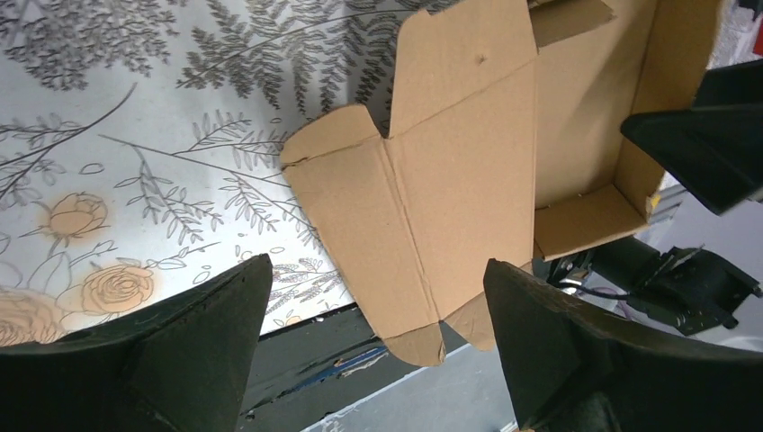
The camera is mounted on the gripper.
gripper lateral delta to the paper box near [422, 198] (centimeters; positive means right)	2
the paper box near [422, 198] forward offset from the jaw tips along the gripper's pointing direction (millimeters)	64
